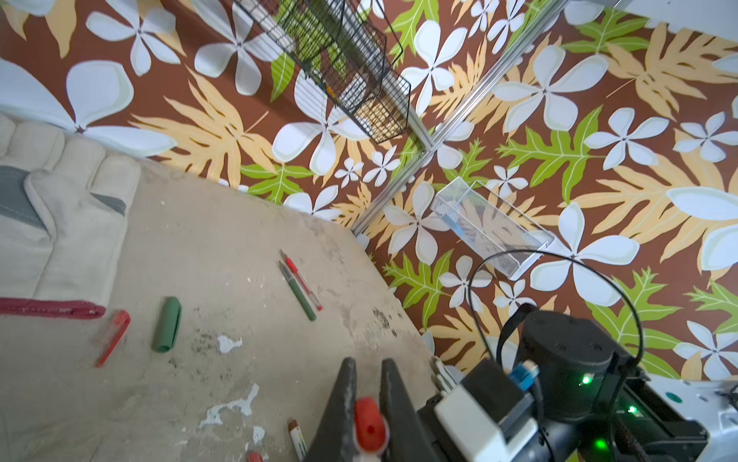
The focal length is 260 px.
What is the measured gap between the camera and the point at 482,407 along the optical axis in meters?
0.144

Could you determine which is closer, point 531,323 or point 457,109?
point 531,323

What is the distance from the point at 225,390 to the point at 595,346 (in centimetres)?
34.1

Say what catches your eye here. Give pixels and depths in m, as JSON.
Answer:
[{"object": "dark green pen", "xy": [298, 293], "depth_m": 0.455}, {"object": "loose red cap", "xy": [114, 335], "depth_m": 0.235}, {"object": "loose dark green cap", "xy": [168, 324], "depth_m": 0.266}, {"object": "glove", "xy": [60, 224], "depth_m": 0.253}]

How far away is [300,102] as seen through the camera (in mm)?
545

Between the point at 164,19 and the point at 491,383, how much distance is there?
543 mm

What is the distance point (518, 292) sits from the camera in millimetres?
680

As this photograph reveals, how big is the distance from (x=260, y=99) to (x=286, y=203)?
27.6 centimetres

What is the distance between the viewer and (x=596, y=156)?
2.107ft

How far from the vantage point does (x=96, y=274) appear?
0.812ft

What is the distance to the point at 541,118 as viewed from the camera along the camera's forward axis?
728 millimetres

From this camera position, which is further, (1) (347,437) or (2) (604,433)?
(2) (604,433)

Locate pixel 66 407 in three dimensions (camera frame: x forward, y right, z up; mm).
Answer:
(188, -219, -122)

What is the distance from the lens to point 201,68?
41.7 cm

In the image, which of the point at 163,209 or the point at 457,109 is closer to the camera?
the point at 163,209

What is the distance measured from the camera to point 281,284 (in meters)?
0.450

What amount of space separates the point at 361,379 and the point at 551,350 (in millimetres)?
318

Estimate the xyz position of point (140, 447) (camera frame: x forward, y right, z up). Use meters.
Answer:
(0.201, -0.176, -0.160)
